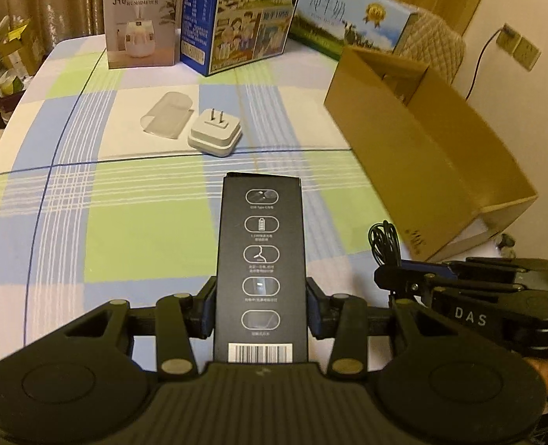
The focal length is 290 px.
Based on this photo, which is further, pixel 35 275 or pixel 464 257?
pixel 464 257

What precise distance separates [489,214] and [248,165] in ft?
1.008

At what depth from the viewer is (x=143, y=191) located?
12.86 inches

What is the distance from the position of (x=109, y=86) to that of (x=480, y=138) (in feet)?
2.164

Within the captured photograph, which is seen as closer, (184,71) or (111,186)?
(111,186)

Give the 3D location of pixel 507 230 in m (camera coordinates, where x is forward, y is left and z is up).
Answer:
(0.754, -0.792, -0.035)

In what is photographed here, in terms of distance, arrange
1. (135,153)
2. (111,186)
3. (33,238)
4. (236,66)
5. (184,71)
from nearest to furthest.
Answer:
(33,238), (111,186), (135,153), (184,71), (236,66)

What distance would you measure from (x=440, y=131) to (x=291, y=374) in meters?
0.576

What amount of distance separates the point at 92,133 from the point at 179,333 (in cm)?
40.1

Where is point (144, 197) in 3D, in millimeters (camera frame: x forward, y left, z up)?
(322, 153, 29)

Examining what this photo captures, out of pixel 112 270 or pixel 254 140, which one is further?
pixel 254 140

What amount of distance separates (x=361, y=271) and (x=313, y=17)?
61.0 cm

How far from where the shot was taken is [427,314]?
8.3 centimetres

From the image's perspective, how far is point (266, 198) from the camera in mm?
149

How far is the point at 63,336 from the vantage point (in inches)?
2.37

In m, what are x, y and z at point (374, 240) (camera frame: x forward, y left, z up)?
(0.224, -0.081, -0.015)

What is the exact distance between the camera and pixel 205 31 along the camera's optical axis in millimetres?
408

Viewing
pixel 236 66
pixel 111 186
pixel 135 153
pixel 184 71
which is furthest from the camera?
pixel 236 66

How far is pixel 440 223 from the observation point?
29.7 centimetres

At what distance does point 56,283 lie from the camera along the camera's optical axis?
0.781 ft

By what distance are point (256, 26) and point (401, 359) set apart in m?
0.574

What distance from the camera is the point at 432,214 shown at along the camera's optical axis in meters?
0.308

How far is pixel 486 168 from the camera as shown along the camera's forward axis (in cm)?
40.0
